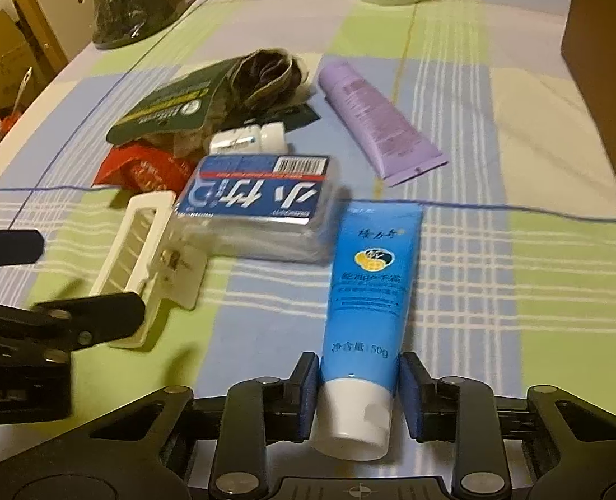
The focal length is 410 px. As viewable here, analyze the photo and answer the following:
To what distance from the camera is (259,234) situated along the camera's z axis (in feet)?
0.684

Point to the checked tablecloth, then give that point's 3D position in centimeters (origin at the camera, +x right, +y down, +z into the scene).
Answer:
(501, 267), at (9.7, 0.8, 19.6)

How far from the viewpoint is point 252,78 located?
0.271 m

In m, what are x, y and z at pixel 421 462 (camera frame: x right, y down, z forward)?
(0.044, 0.085, 0.147)

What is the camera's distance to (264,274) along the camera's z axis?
21.5 centimetres

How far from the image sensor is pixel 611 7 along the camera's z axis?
7.85 inches

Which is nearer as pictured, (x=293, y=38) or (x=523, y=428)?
(x=523, y=428)

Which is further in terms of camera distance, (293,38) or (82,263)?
(293,38)

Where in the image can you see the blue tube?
(369, 300)

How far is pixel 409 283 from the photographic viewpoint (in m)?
0.185

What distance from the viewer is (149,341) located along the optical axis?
20.0 cm

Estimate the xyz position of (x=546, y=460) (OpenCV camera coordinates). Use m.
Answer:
(0.043, 0.039, 0.061)

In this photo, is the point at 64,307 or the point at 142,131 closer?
the point at 64,307

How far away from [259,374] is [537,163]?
209 mm

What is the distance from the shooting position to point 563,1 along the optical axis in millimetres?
407

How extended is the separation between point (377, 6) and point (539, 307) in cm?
38.0

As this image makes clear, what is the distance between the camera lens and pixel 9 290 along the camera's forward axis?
239mm

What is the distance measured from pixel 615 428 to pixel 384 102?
24.3 centimetres

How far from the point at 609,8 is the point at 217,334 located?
332 mm
